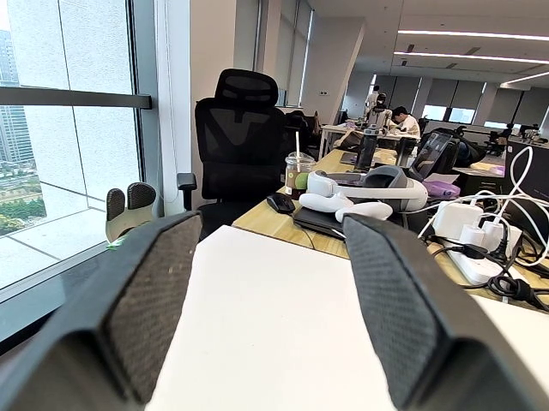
Query: If you measured from the camera, would point column 430, row 169 or point column 136, row 56 be closer?
Result: point column 430, row 169
Query: How much is the distance from point column 405, row 377 to point column 313, row 341?
Result: about 11.0 inches
Query: How far back from the lens is point column 128, row 76?
Result: about 57.9 inches
